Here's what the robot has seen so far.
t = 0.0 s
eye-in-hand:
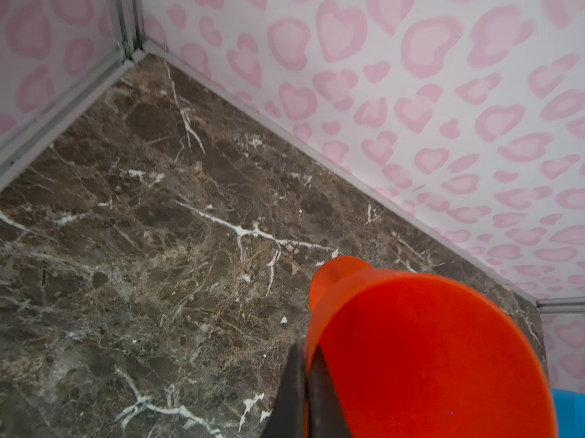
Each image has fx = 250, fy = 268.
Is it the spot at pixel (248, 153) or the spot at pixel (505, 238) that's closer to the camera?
the spot at pixel (248, 153)
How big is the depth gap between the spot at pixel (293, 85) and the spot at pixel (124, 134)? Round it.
6 cm
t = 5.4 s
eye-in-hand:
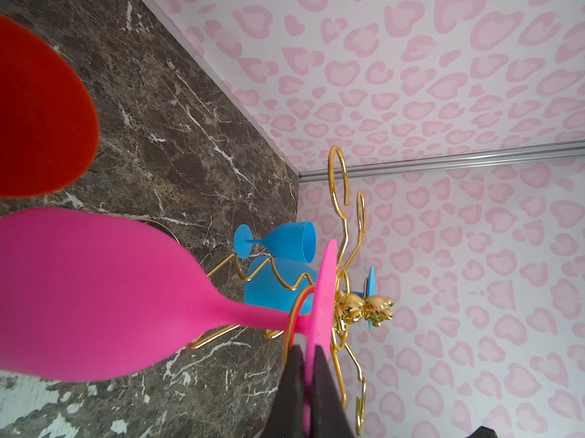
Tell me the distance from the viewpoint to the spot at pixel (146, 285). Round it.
11 cm
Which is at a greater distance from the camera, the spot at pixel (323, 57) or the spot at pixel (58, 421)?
the spot at pixel (323, 57)
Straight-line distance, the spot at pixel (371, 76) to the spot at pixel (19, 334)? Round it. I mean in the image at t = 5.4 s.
59 cm
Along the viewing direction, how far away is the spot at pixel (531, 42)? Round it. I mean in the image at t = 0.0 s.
28 cm
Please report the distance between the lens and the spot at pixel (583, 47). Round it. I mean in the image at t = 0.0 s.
27 cm
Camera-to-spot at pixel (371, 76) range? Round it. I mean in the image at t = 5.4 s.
51 cm
